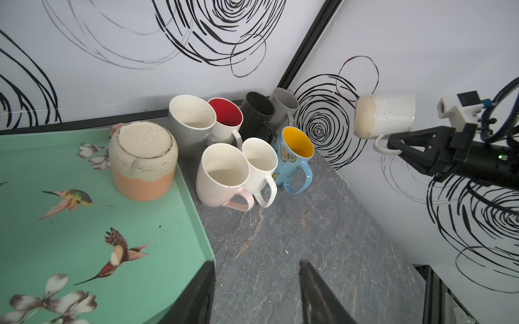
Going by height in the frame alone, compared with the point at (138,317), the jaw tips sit higher.
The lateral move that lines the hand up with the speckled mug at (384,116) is 0.228 m right.
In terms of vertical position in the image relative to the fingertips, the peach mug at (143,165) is further up.
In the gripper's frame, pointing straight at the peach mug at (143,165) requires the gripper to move down.
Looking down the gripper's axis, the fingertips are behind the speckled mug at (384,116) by 0.263 m.
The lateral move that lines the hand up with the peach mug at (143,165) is 0.153 m left.
